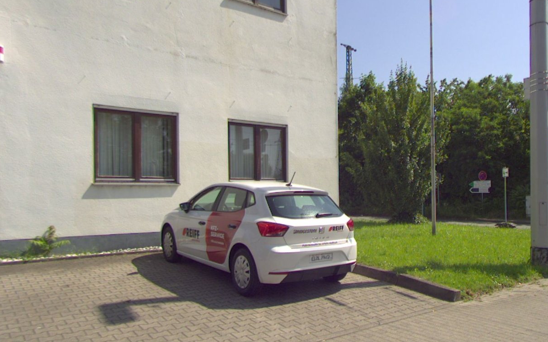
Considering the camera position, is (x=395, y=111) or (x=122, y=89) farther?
(x=395, y=111)

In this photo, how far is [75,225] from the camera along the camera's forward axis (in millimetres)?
8813

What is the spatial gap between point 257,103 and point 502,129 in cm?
2313

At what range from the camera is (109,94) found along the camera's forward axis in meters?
9.30

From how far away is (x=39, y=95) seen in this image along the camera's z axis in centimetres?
863

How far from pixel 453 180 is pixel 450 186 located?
0.47 meters

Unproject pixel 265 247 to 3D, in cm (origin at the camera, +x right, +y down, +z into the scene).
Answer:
(-10, 93, 563)

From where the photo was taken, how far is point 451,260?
7468 millimetres

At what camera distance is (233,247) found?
6.24 m

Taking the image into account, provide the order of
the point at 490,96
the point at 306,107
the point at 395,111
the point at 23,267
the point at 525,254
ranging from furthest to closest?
the point at 490,96, the point at 395,111, the point at 306,107, the point at 525,254, the point at 23,267

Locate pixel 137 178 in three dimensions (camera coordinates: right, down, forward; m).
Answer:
(-2.77, 0.15, 9.57)

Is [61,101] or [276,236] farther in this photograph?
[61,101]

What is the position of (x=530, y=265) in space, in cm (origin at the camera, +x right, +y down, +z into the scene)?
(446, 159, 737)

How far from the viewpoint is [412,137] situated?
1750 cm

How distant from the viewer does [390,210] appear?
17224 millimetres

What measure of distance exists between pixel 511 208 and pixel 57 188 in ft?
83.9

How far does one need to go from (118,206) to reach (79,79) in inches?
95.8

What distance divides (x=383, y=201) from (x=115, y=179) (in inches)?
409

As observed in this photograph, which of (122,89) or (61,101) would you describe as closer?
(61,101)

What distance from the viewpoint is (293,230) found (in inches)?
224

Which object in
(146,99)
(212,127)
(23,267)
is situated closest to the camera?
(23,267)

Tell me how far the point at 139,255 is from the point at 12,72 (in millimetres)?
3738

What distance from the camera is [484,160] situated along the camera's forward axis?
27.1 m
